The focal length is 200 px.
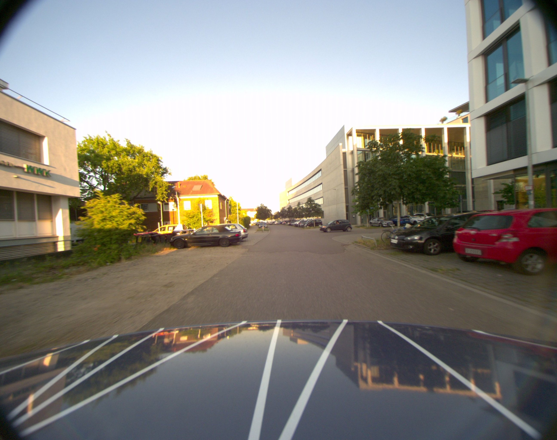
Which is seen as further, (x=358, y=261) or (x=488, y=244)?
(x=358, y=261)

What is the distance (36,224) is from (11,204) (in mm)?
1557

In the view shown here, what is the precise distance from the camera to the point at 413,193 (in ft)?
30.6

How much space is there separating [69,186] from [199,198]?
16.8 meters

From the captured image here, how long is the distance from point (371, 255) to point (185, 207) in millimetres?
27921

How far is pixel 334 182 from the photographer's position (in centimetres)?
3989

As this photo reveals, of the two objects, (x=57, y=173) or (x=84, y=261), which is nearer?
(x=84, y=261)

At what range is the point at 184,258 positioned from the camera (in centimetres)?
956

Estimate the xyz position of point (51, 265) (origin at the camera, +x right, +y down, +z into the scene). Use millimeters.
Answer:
(-8895, 1669, 7619)

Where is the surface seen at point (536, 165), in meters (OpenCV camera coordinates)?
(11.35, -2.49, 8.65)

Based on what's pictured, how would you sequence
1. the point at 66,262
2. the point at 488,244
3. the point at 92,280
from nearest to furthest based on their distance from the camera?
the point at 488,244 < the point at 92,280 < the point at 66,262

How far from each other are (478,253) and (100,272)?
1236cm

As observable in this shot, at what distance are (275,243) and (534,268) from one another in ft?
37.2

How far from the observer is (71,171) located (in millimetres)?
13185

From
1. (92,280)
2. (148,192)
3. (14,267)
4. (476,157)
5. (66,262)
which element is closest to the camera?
(92,280)

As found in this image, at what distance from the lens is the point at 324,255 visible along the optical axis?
30.1 ft

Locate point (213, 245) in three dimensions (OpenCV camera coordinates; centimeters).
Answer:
(-406, 140, 1193)

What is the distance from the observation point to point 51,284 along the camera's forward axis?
5987 millimetres

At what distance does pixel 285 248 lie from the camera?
448 inches

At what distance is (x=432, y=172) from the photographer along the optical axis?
8.89 meters

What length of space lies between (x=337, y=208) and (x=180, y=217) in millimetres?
28125

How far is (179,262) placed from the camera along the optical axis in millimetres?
8720

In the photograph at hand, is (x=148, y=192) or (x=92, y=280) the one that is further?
(x=148, y=192)
